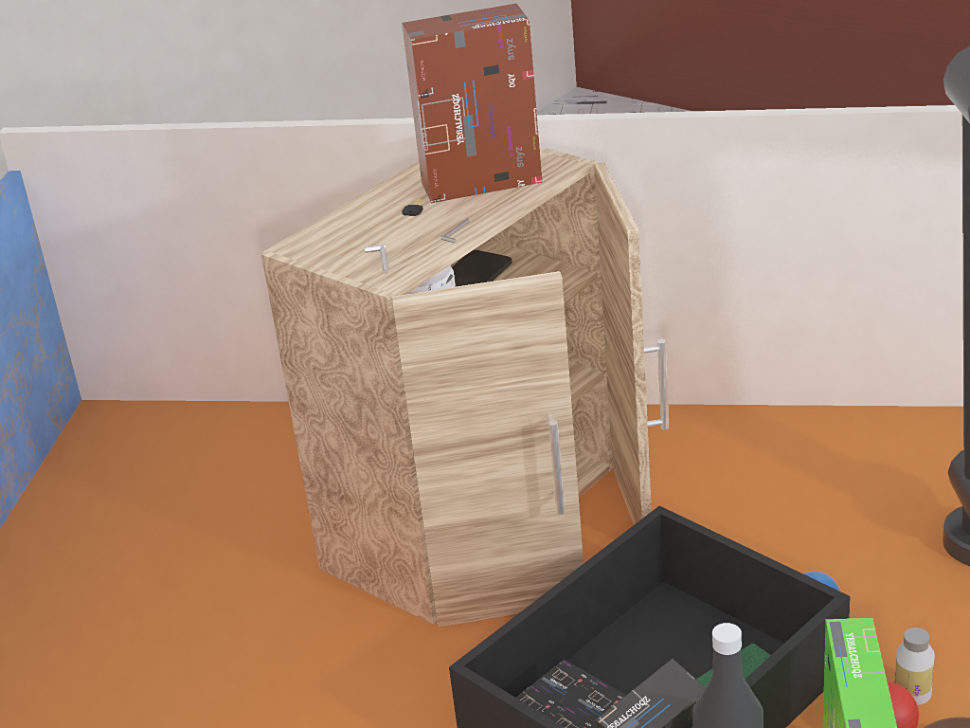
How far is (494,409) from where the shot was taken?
2028 millimetres

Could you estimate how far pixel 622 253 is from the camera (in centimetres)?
208.4

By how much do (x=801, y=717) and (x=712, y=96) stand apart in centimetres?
361.9

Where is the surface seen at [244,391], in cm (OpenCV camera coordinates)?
(-40.0, 4.5, 271.3)

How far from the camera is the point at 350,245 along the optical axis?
206.0 centimetres

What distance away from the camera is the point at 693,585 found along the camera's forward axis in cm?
219.0

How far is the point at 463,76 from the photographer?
2.058 m

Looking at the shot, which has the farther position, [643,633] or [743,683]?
[643,633]

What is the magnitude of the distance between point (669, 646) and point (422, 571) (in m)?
0.339

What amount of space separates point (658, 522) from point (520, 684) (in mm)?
293

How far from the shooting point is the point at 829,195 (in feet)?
7.761

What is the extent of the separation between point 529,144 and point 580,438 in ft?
1.757

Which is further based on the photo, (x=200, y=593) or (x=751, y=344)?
(x=751, y=344)

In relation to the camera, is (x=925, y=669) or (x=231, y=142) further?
(x=231, y=142)

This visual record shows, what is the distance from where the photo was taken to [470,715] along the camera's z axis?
6.476 feet

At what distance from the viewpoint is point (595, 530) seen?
2348 mm

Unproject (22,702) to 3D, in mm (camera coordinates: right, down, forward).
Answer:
(-611, 447, 2150)

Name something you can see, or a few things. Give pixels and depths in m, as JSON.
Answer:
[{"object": "hex key", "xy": [382, 253], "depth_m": 2.018}, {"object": "bottle", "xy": [915, 664], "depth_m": 1.967}]
